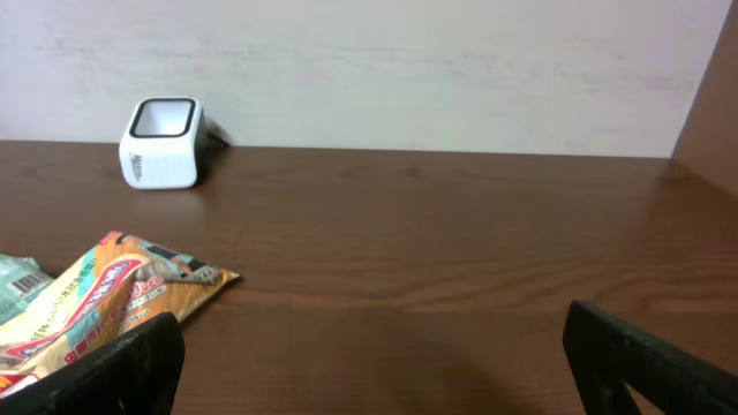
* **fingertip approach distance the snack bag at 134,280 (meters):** 0.158
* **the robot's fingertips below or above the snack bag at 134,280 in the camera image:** below
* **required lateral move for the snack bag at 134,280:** left
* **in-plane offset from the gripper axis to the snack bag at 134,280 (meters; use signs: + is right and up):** (-0.175, -0.096)
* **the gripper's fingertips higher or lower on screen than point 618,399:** higher
